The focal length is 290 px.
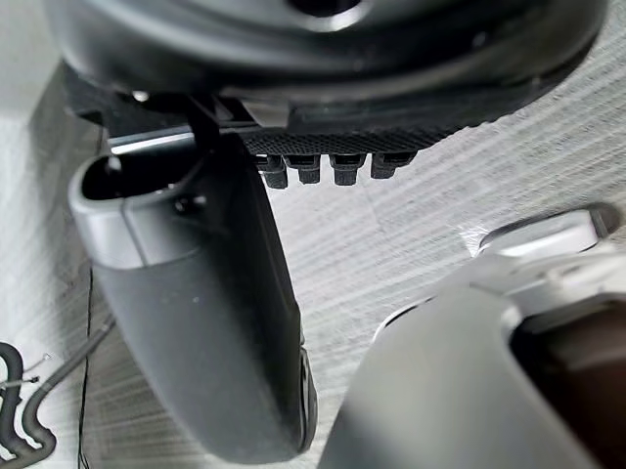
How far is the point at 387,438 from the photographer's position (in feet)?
0.202

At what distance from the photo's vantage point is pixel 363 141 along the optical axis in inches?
3.20

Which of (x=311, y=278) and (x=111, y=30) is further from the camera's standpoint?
(x=311, y=278)

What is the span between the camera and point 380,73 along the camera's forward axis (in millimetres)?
46

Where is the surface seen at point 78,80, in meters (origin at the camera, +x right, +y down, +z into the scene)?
(-0.039, -0.026, 0.047)

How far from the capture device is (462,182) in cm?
57.1

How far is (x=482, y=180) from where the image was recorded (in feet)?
1.809

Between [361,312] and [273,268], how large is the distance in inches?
26.15

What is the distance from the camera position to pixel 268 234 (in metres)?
0.065

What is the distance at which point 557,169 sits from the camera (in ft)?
1.620

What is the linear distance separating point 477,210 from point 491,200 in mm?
28

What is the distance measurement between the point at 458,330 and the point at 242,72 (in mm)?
85

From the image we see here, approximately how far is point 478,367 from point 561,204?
0.571m

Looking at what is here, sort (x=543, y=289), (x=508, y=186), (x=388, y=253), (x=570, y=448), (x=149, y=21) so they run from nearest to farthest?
1. (x=149, y=21)
2. (x=570, y=448)
3. (x=543, y=289)
4. (x=508, y=186)
5. (x=388, y=253)

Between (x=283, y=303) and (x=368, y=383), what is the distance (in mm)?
32

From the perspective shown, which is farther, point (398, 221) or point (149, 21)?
point (398, 221)

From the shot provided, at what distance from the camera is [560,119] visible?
489 mm

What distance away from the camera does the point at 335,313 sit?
73.7 cm

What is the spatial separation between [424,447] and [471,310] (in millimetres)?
39

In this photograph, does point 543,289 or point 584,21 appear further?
point 543,289

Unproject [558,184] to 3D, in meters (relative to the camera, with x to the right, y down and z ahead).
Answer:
(0.403, -0.093, 0.493)

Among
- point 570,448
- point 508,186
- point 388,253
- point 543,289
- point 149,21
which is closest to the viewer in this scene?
point 149,21

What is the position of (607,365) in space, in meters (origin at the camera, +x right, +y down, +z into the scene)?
(0.064, 0.028, 0.064)
